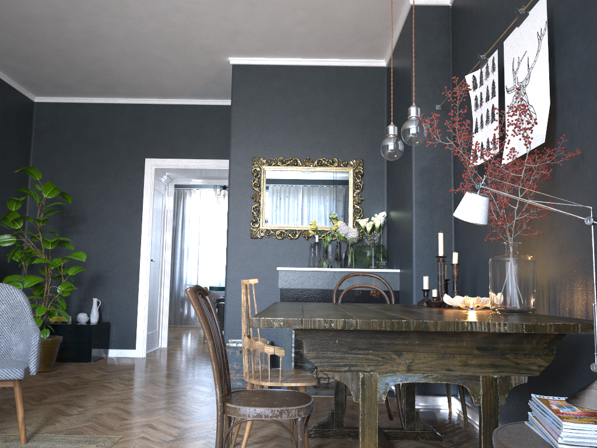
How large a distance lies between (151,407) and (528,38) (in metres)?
3.08

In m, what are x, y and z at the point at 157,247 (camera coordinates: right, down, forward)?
(-1.79, 0.19, 6.56)

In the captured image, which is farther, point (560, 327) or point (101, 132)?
point (101, 132)

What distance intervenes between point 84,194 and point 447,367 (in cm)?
535

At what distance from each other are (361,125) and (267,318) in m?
3.72

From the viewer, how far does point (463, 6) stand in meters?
3.61

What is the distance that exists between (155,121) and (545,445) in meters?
5.69

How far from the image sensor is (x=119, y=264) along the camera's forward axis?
234 inches

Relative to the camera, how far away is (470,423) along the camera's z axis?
10.4 ft

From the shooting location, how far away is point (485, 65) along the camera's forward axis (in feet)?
9.43

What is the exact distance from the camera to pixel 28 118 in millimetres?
6027

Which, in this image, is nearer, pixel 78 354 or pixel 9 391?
pixel 9 391

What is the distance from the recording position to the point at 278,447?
2.64 m

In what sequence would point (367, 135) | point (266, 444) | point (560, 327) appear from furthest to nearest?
point (367, 135), point (266, 444), point (560, 327)

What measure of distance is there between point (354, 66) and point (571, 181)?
325cm

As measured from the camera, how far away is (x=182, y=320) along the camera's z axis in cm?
1037

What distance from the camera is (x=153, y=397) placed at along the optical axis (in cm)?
375

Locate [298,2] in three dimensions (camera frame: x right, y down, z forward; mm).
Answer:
(2, -1774, 3986)

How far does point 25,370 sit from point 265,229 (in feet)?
8.56

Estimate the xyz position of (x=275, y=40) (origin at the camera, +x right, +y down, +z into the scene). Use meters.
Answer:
(-0.21, -1.71, 4.62)

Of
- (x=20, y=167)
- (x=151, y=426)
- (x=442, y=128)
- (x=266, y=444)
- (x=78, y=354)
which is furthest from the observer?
(x=20, y=167)

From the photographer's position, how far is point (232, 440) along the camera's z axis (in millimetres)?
2617
